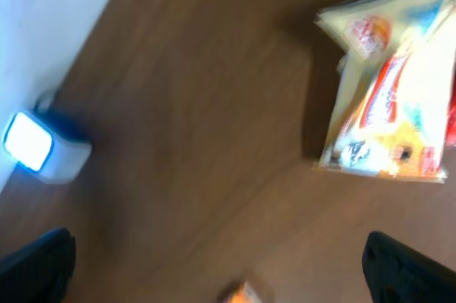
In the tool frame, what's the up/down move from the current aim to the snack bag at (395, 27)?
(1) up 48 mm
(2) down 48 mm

1

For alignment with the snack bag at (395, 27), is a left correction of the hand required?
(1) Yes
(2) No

2

